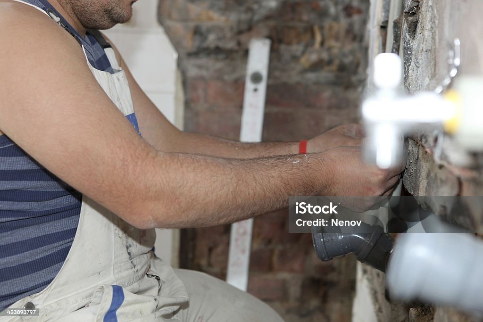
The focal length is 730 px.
the gray plastic pipe at (355, 244) measured width (centimetres): 4
